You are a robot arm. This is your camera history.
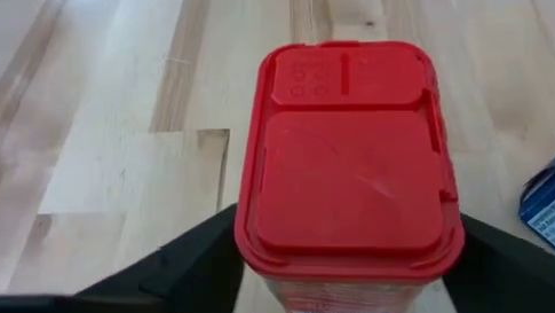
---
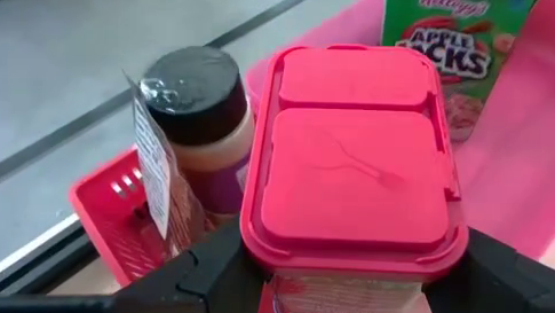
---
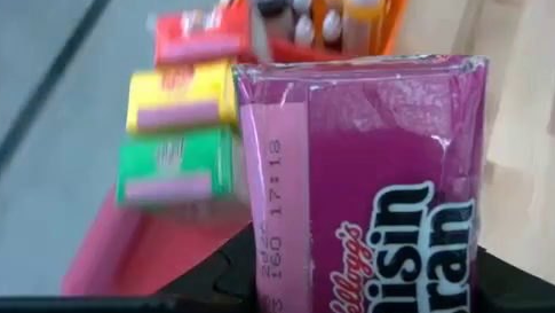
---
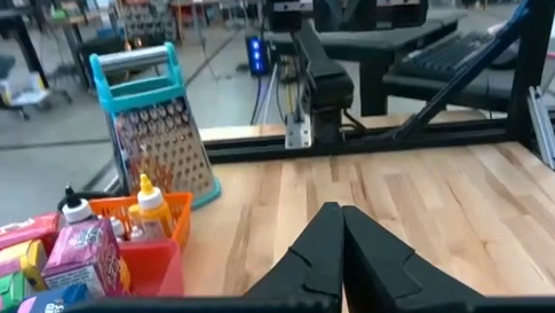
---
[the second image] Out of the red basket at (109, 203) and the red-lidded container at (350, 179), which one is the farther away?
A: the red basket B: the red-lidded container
A
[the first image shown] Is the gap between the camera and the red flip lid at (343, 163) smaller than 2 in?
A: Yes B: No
B
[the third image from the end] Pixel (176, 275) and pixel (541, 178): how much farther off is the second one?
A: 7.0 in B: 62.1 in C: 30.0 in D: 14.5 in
A
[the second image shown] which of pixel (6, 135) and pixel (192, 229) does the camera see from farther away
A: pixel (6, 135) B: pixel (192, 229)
A
